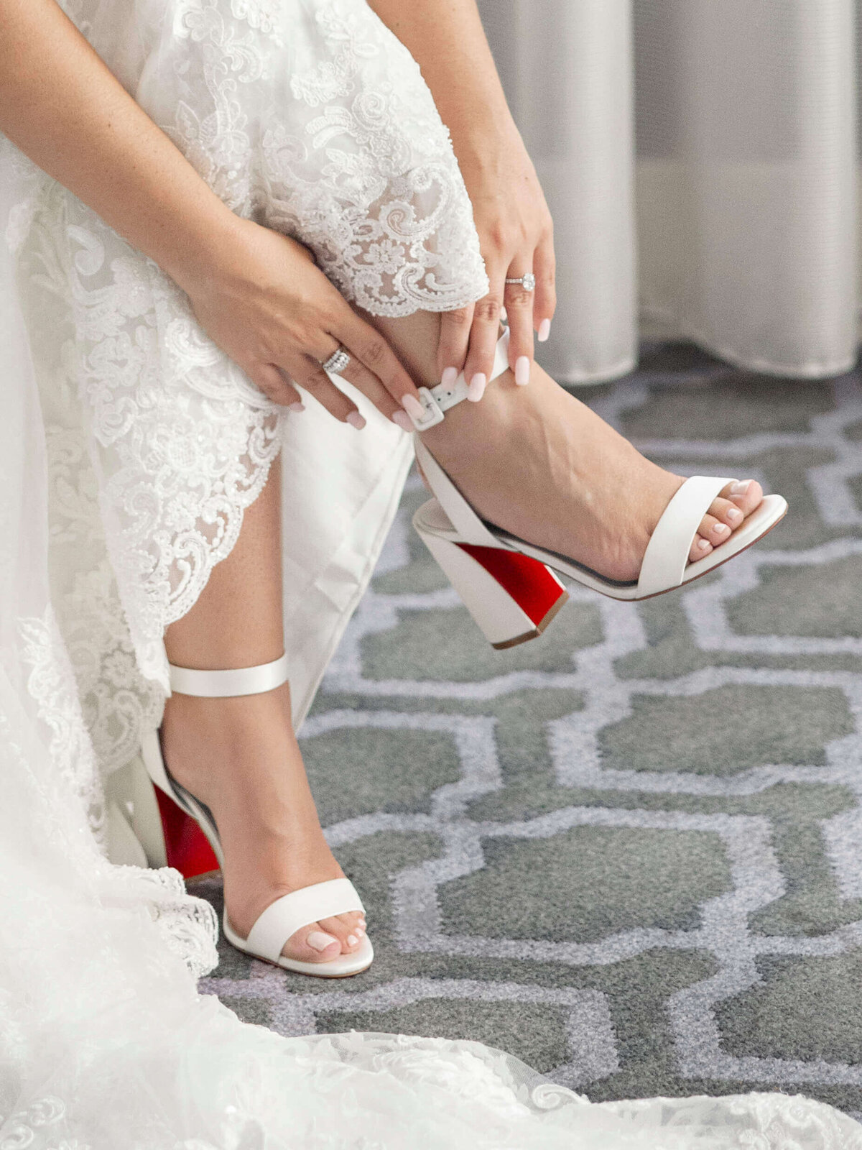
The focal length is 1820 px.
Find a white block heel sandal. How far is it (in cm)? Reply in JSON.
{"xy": [530, 569], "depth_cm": 115.1}
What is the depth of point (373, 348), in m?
1.050
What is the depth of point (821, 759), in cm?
122.0
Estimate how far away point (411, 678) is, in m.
1.373
